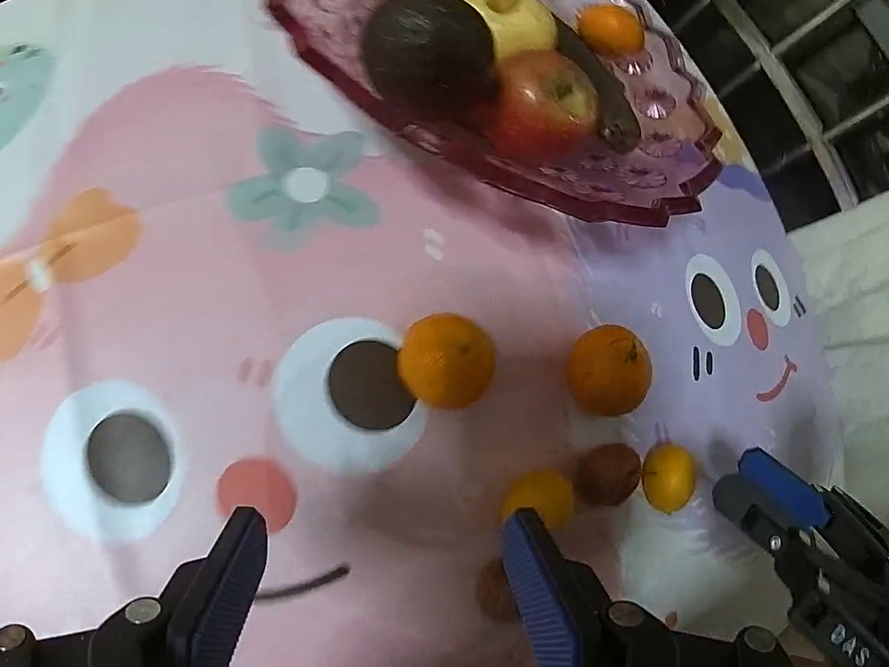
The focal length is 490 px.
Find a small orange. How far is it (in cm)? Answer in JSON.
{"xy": [444, 354], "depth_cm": 18.7}
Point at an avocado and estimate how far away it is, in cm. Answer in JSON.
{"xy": [427, 48], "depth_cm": 14.5}
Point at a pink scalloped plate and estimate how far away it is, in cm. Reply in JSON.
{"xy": [326, 20], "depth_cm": 19.5}
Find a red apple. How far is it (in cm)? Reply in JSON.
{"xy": [545, 112], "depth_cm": 18.8}
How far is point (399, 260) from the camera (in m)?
0.23
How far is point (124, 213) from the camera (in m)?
0.20
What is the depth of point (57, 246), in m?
0.19
